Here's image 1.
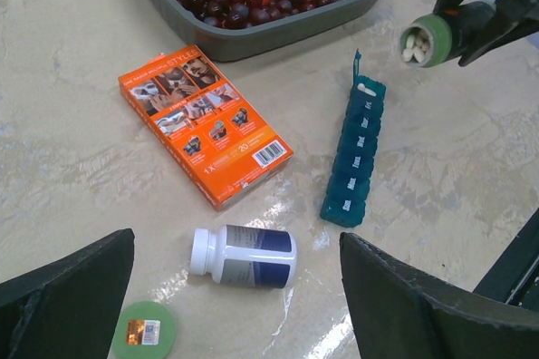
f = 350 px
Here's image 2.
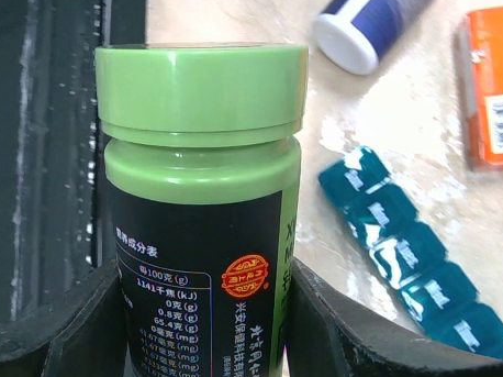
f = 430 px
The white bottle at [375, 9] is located two hundred two millimetres from the end effector's fingertips.
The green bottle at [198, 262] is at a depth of ninety-seven millimetres.
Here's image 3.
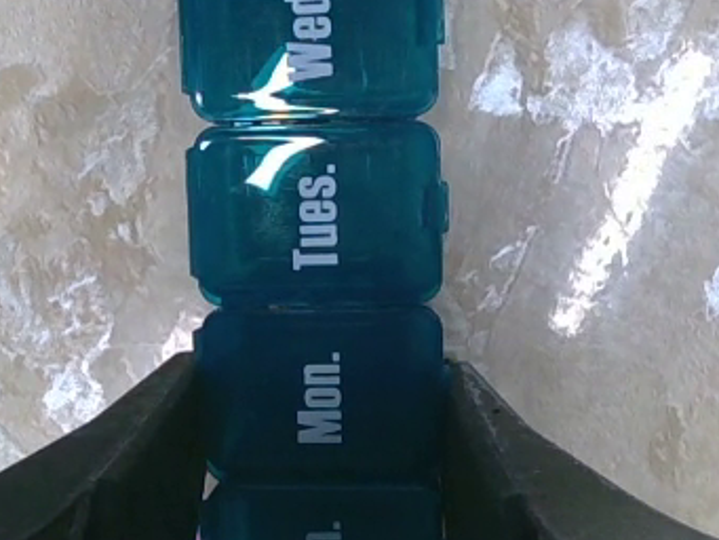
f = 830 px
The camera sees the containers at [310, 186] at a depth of one hundred twenty-seven millimetres.
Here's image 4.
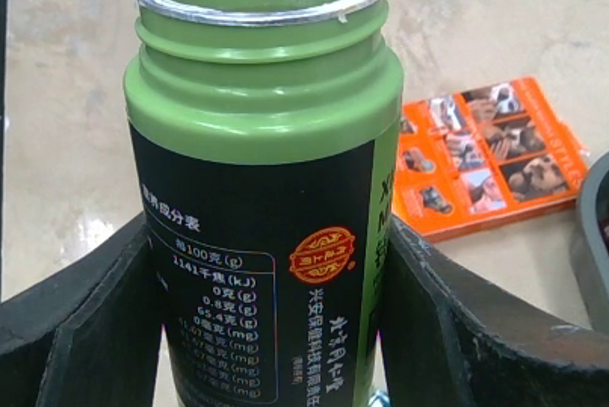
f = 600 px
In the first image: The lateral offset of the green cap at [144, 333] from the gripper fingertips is seventy-eight millimetres to the left.
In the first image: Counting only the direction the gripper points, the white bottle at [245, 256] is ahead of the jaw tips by sixty-five millimetres.
